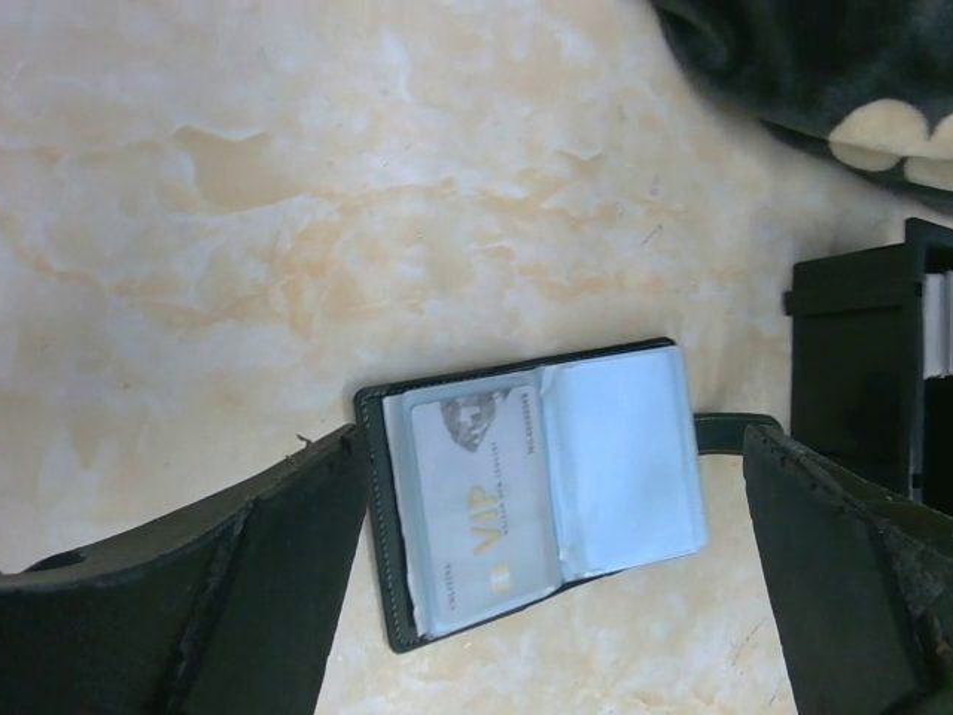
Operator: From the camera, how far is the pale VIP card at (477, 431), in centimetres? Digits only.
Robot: 25.3
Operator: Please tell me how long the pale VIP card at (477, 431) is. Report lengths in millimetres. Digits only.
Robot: 88
